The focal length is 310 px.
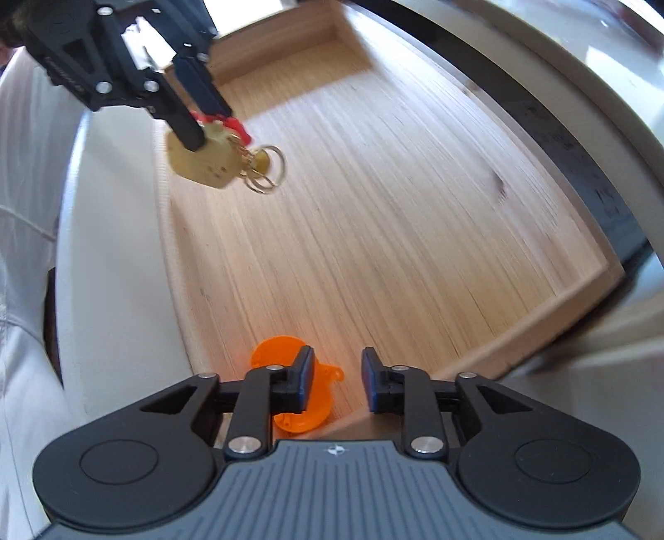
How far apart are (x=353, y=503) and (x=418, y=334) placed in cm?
15.7

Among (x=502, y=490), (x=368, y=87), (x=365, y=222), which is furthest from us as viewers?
(x=368, y=87)

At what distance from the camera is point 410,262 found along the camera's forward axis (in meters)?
0.20

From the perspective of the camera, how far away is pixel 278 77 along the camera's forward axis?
28.4 cm

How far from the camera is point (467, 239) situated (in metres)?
0.20

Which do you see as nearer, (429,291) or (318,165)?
(429,291)

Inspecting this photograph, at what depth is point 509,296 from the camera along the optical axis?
7.27 inches

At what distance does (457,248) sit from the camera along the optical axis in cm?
20.0

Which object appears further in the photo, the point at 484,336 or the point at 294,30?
the point at 294,30

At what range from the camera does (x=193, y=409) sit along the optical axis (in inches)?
2.64

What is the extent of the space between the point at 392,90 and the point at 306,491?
0.989 ft

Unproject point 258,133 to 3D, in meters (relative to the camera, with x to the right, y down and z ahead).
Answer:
(-0.074, -0.140, 0.263)

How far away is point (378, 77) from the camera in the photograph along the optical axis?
0.844 ft

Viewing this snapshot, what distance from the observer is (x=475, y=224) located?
0.20 m

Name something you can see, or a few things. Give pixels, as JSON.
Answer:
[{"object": "orange cup", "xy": [303, 416]}]

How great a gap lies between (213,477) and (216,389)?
3.8 centimetres

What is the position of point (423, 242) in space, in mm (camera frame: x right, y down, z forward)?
(59, -26, 206)

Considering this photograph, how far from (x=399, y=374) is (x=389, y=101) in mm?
247
